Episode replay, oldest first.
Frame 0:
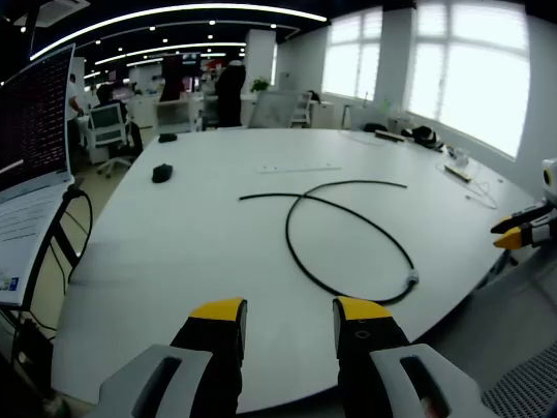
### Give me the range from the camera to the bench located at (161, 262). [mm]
The z-distance from the camera to the bench located at (161, 262) is 264 millimeters.

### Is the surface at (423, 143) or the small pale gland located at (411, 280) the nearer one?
Of the surface at (423, 143) and the small pale gland located at (411, 280), the camera is closer to the small pale gland located at (411, 280).

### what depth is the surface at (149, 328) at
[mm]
The surface at (149, 328) sits 193 millimeters from the camera.

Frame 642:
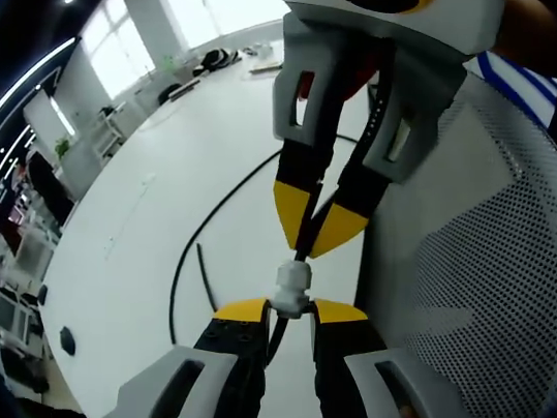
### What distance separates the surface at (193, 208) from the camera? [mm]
The surface at (193, 208) appears at a camera distance of 429 millimeters.

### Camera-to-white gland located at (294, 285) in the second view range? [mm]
The z-distance from the camera to the white gland located at (294, 285) in the second view is 114 millimeters.

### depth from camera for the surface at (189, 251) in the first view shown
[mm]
The surface at (189, 251) in the first view shown appears at a camera distance of 284 millimeters.

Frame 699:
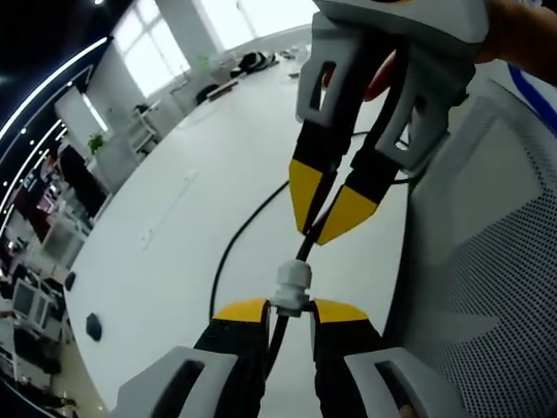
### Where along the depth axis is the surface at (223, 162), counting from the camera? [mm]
The surface at (223, 162) appears at a camera distance of 604 millimeters.

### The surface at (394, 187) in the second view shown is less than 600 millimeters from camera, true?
Yes.

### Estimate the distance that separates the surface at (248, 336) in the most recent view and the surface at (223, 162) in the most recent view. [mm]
Measured in 3D, the distance from the surface at (248, 336) in the most recent view to the surface at (223, 162) in the most recent view is 580 millimeters.

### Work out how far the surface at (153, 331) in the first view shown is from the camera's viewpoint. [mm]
From the lens, the surface at (153, 331) in the first view shown is about 191 millimeters away.

